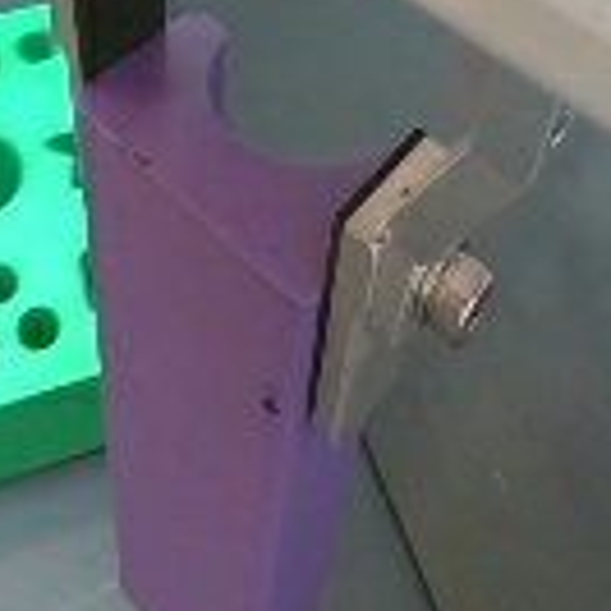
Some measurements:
What is the distance between the camera and pixel (392,300)? Reply in plain English.
=> Pixel (392,300) sits 116 millimeters from the camera.
Guess how far pixel (130,181) is from the lens. Reply in plain English.
=> Pixel (130,181) is at a depth of 137 millimeters.
Estimate the camera's range to pixel (52,443). Reply in plain English.
=> From the lens, pixel (52,443) is about 344 millimeters away.
From the camera's point of view, is pixel (548,75) or pixel (392,328) farther away? Reply in plain English.
=> Comparing how far pixel (392,328) and pixel (548,75) are from the camera, the farther is pixel (392,328).
What's the camera's distance to pixel (493,181)? Reply in plain English.
=> Pixel (493,181) appears at a camera distance of 104 millimeters.
